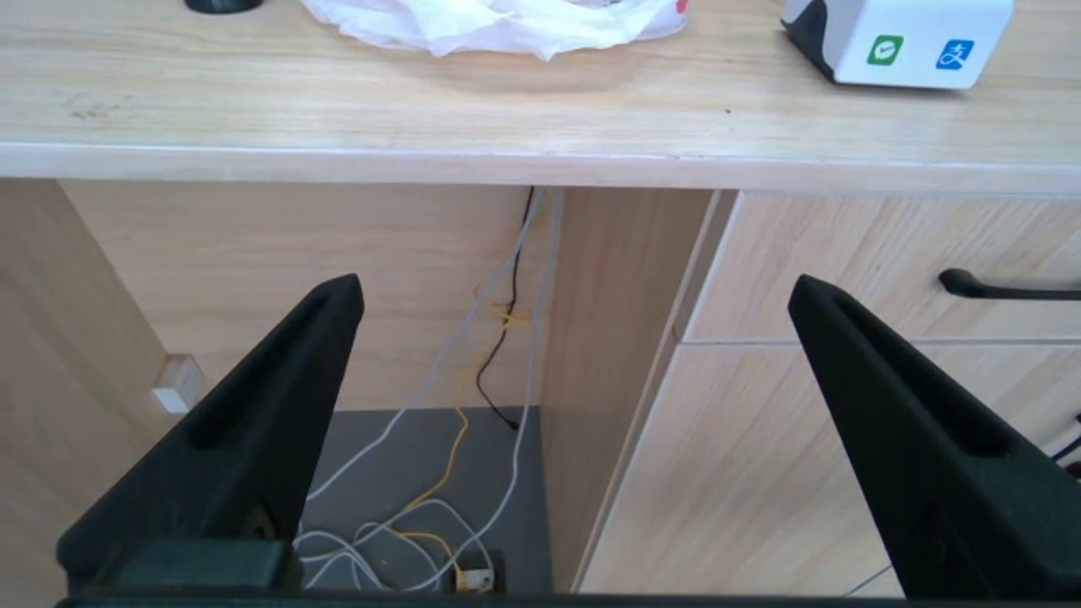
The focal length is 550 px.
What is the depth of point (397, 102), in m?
0.31
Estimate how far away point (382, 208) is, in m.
0.85
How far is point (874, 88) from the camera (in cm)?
33.9
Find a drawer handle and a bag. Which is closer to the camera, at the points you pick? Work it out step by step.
Drawer handle: at (958, 281), depth ≈ 35.9 cm
Bag: at (546, 27), depth ≈ 30.8 cm
Compare the depths: 30.8 < 35.9
Answer: bag
